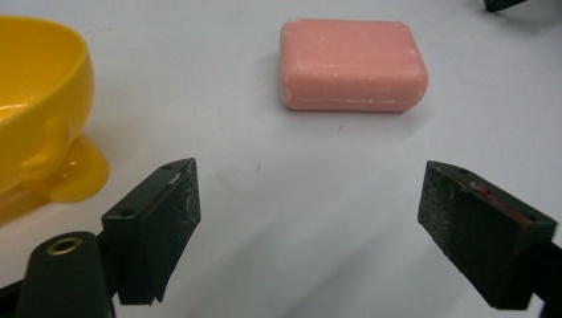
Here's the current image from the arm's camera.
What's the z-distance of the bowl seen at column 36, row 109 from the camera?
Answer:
8.9 cm.
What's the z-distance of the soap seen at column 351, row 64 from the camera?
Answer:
14.5 cm.
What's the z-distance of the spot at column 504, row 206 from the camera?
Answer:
6.4 cm.
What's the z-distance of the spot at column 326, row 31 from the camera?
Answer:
15.9 cm.
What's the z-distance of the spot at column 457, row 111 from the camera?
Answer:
17.0 cm.
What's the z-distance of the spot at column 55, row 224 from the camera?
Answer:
12.5 cm.
